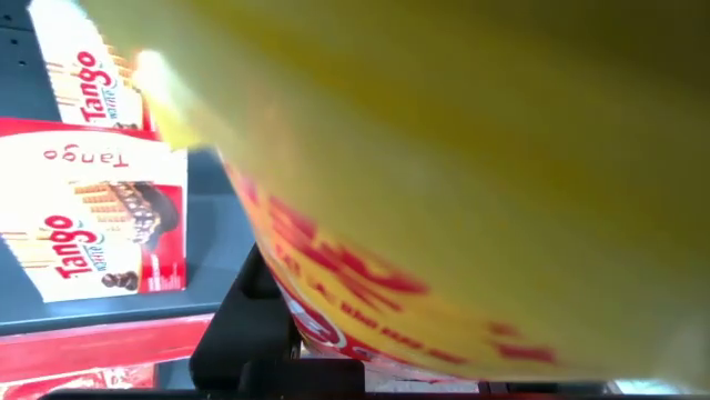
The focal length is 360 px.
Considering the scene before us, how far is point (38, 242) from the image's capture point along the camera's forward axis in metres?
0.21

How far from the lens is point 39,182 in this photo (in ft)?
0.60

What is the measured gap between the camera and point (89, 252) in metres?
0.23

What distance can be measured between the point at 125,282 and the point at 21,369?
86mm

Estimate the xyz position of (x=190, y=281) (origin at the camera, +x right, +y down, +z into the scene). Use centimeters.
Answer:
(-13.9, 7.0, 31.1)

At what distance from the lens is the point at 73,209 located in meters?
0.20

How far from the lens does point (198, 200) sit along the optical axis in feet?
1.20

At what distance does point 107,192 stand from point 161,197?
27 millimetres

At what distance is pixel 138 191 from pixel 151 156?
0.02m

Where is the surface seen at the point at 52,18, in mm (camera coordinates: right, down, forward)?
(-222, -136, 268)

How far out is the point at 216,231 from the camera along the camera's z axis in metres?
0.35

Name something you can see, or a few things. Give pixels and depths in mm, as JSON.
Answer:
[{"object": "wafer boxes", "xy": [95, 222], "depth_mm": 213}]

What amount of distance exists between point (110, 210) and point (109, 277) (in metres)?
0.08

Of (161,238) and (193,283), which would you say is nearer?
(161,238)

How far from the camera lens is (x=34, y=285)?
0.27 meters

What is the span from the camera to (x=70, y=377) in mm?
273
